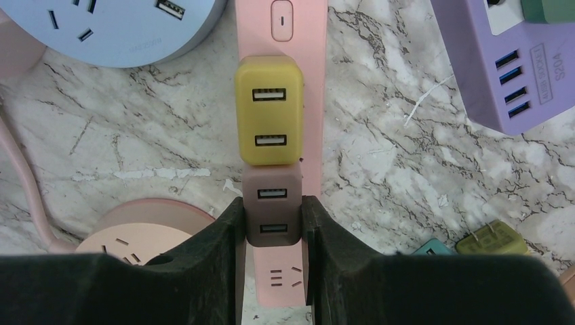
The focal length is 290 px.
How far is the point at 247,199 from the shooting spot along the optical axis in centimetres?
12.6

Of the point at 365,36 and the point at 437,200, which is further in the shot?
the point at 437,200

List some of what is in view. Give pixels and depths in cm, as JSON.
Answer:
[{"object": "yellow charger plug", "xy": [268, 119], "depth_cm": 11.2}, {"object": "brown USB charger plug", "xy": [272, 206], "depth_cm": 12.8}, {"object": "pink power strip", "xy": [282, 20], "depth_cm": 13.9}]

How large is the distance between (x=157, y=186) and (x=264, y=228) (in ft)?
0.340

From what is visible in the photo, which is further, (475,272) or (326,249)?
(326,249)

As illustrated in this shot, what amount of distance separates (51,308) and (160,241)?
166 millimetres

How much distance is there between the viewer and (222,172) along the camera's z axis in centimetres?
19.9

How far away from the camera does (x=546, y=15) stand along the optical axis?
0.433ft

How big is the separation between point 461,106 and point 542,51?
0.050 metres

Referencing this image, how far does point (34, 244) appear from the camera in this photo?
212 millimetres

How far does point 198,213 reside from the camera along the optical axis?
0.203 metres

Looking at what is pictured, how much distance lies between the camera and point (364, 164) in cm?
20.5

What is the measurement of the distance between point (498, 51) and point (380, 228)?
13.9 cm

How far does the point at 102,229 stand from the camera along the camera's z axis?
0.180 meters

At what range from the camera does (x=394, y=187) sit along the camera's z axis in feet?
0.702

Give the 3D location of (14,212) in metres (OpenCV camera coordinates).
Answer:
(-0.190, 0.033, 0.200)

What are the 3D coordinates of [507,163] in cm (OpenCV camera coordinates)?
(15.9, -0.1, 21.3)

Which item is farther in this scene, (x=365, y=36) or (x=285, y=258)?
(x=285, y=258)
